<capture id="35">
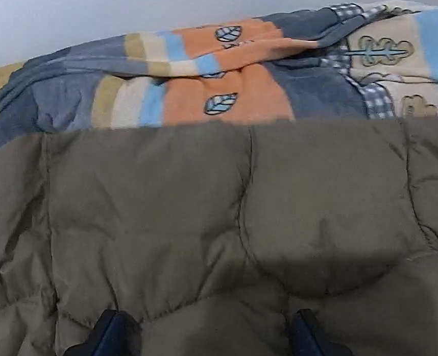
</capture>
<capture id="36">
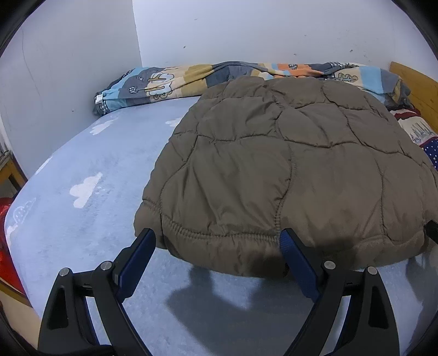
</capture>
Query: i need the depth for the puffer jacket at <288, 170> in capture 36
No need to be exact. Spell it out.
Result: thirteen centimetres
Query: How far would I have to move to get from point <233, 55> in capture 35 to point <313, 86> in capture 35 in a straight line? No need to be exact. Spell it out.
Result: thirteen centimetres
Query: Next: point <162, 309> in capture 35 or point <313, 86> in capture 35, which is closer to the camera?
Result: point <162, 309> in capture 35
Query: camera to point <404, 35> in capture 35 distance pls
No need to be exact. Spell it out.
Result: forty-seven centimetres
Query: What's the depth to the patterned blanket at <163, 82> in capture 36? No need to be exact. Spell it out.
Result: sixty-two centimetres
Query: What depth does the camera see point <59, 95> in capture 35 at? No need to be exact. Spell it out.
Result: thirty-seven centimetres
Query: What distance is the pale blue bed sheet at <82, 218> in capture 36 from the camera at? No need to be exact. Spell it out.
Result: twenty-one centimetres
